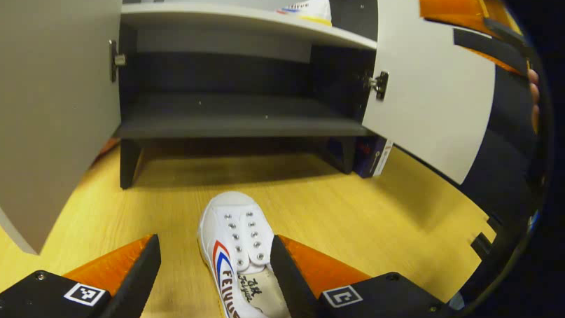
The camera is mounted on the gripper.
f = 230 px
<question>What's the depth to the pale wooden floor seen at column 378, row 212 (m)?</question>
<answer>Depth: 0.395 metres.</answer>
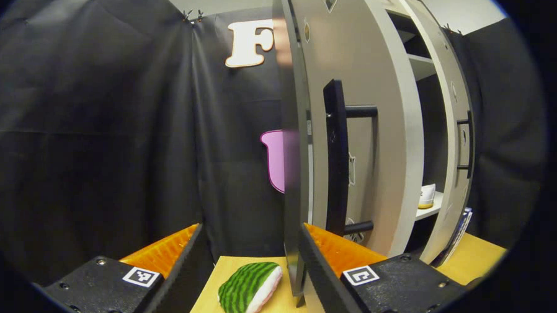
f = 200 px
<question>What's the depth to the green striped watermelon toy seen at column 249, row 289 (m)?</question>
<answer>Depth: 0.407 metres.</answer>
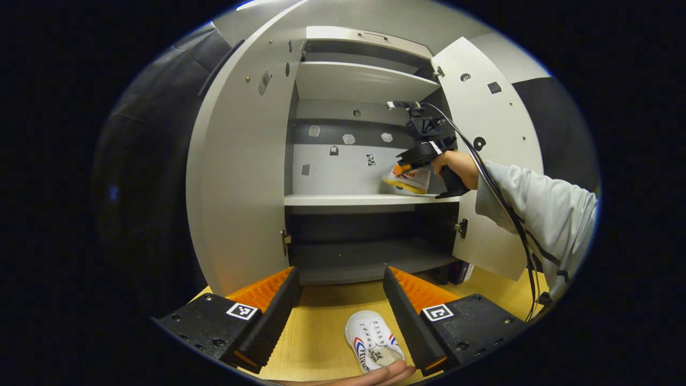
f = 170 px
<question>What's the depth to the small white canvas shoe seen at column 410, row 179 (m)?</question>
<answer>Depth: 0.410 metres.</answer>
